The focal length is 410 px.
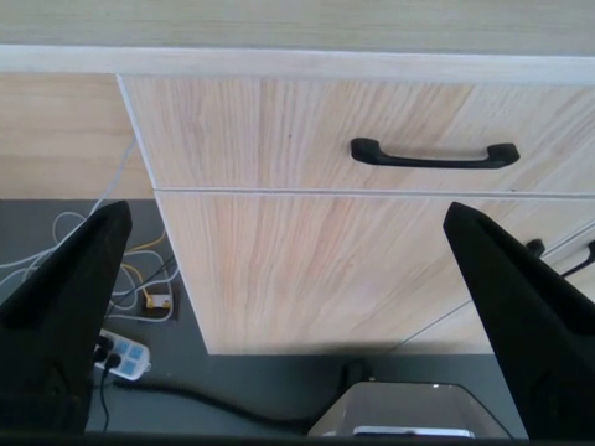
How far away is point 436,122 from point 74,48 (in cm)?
23.5

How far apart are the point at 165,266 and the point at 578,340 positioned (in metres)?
1.054

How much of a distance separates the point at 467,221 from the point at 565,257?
0.495m

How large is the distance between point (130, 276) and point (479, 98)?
95.0 cm

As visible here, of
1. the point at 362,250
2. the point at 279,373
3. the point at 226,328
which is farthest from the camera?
the point at 279,373

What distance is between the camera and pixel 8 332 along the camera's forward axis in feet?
0.237

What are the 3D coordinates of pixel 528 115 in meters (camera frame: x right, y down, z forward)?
(0.159, -0.074, 0.304)

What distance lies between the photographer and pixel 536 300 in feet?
0.300

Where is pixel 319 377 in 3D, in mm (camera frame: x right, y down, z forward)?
(52, 373, 1012)

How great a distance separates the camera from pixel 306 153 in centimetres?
32.2

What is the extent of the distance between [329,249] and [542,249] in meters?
0.241

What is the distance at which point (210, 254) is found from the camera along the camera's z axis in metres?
0.470

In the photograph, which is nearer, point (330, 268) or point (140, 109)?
point (140, 109)

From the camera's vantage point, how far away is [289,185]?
360 mm

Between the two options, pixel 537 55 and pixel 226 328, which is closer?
pixel 537 55

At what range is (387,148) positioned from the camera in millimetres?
323

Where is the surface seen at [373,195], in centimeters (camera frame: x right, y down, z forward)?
(6.8, -2.5, 38.1)

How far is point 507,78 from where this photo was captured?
0.271 metres

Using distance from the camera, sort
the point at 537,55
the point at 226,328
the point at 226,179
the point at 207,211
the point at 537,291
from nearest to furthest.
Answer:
1. the point at 537,291
2. the point at 537,55
3. the point at 226,179
4. the point at 207,211
5. the point at 226,328

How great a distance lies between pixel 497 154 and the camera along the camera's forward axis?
33.0 cm

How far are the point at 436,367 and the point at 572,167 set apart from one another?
0.823 metres

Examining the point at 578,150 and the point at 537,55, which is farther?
the point at 578,150

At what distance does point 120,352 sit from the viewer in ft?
3.059
